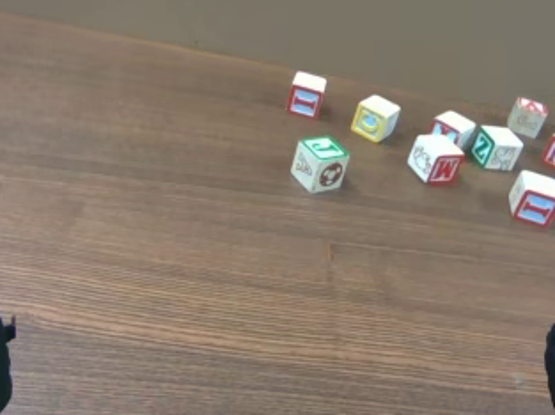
Set the gripper width for the green-faced cube at (495, 151): how wide is it (cm)? No need to be exact. Use a full sentence.
Answer:
The width of the green-faced cube at (495, 151) is 4 cm.
Quick one: depth of the green-faced cube at (495, 151) (cm)? No need to be exact. Use a full sentence.
Answer:
In camera coordinates, the green-faced cube at (495, 151) has a depth of 52 cm.
